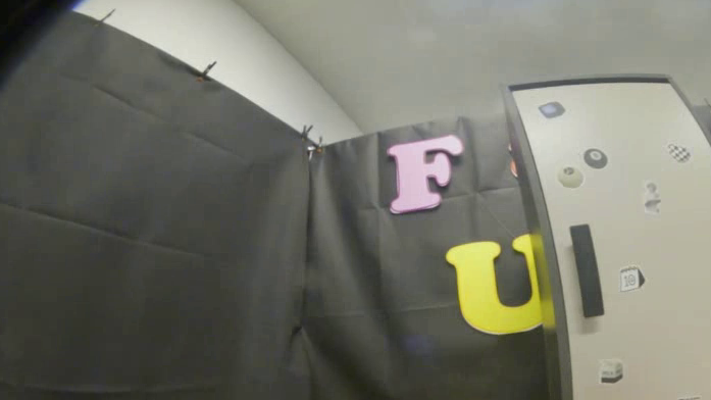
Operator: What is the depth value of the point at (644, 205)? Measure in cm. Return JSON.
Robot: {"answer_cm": 40.0}
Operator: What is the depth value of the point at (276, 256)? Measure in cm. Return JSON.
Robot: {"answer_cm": 109.8}
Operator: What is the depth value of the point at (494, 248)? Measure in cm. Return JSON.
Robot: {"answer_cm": 92.6}
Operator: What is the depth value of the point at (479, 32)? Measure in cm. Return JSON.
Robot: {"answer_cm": 196.9}
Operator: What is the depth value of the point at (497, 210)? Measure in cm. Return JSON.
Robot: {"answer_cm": 100.3}
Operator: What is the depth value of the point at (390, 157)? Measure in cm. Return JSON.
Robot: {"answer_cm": 129.9}
